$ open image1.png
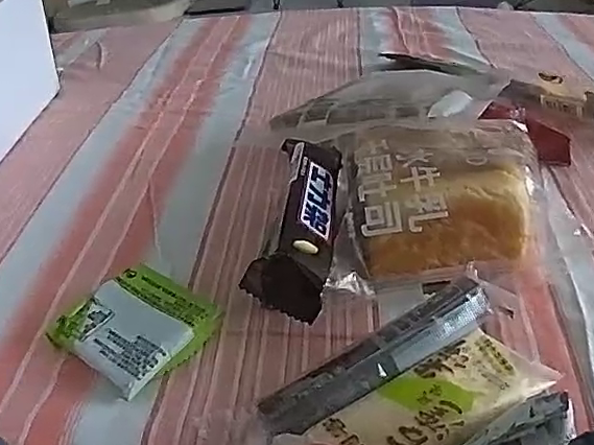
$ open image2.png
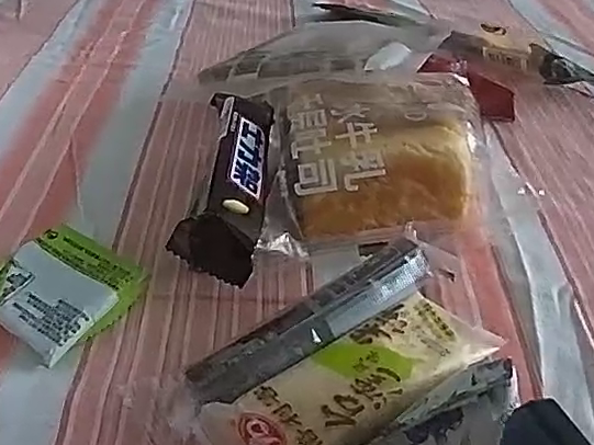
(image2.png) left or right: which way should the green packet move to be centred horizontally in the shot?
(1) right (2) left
1
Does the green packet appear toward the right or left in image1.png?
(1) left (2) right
1
